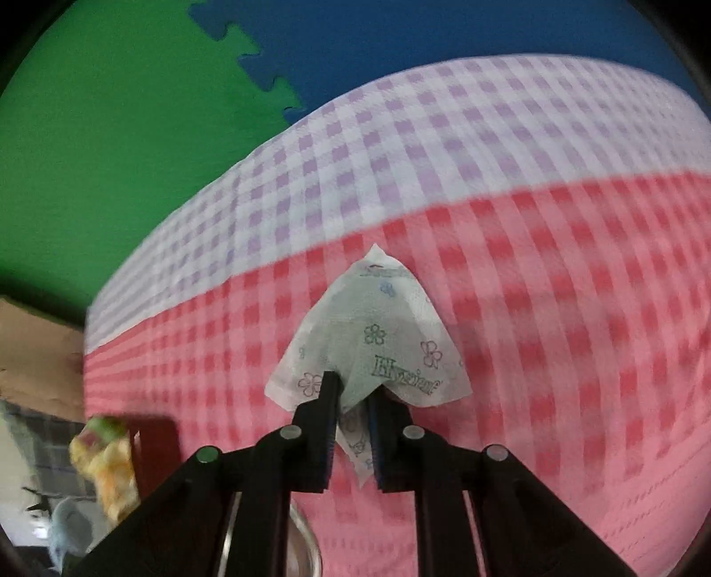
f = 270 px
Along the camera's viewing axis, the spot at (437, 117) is 6.1 in out.
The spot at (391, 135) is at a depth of 6.6 in.
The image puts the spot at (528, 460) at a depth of 3.7 in.
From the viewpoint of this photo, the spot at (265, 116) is 7.6 in away.
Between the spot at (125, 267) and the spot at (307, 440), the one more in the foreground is the spot at (307, 440).
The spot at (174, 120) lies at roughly 6.4 in from the camera.
